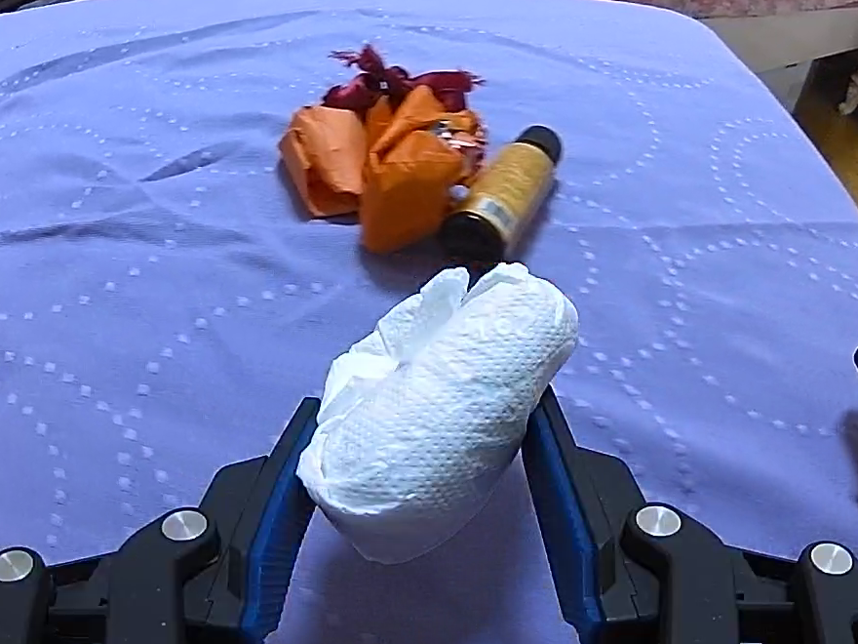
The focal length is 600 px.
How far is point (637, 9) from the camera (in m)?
0.390
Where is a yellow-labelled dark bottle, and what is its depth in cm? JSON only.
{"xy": [484, 229], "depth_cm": 18.7}
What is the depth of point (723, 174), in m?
0.250
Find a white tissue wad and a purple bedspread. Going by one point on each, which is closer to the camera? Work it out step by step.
White tissue wad: pixel (424, 410), depth ≈ 9.9 cm
Purple bedspread: pixel (18, 282), depth ≈ 18.2 cm
Comparison: 9.9 < 18.2
Answer: white tissue wad
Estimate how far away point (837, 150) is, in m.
1.451
